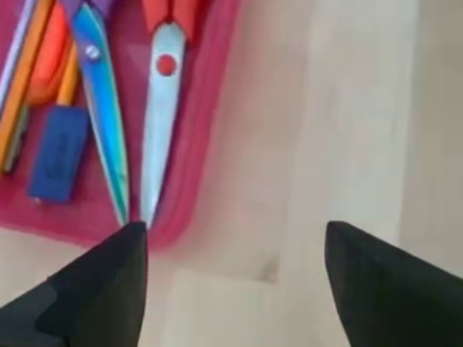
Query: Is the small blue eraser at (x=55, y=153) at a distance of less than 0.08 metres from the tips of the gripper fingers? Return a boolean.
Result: false
